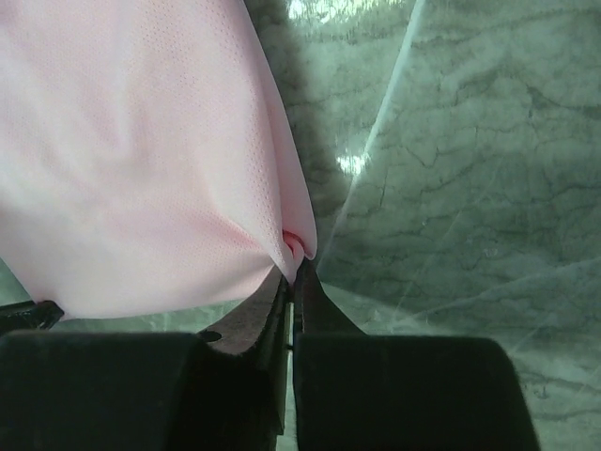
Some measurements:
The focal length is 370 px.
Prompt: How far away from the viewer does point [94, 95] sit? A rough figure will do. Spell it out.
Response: fourteen centimetres

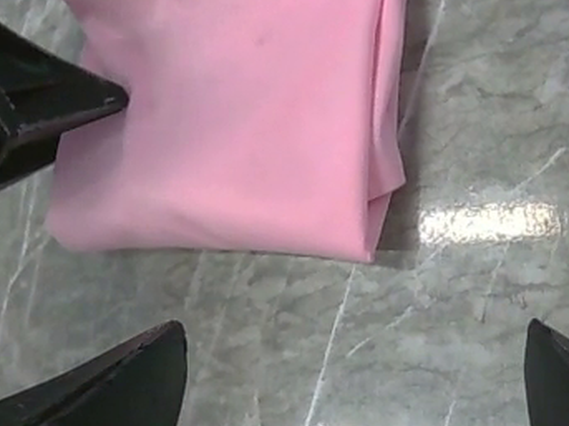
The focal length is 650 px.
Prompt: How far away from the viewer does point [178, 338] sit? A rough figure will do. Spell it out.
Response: fifteen centimetres

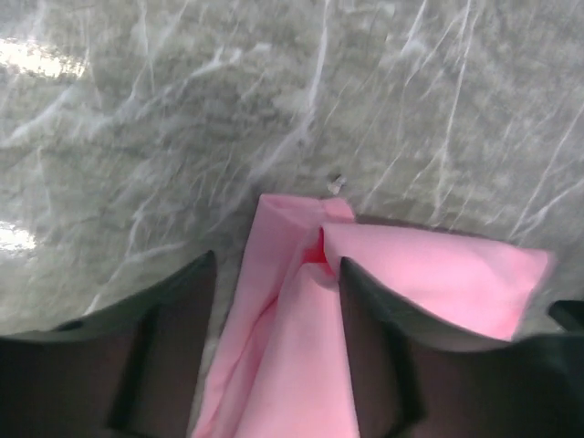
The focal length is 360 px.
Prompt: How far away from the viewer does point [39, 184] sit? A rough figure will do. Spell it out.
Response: fifteen centimetres

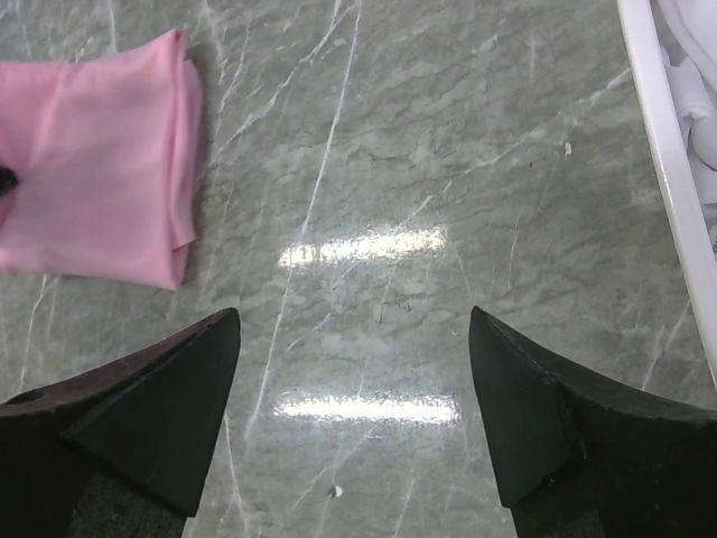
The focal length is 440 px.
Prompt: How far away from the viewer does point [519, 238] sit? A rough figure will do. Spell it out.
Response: twenty-six centimetres

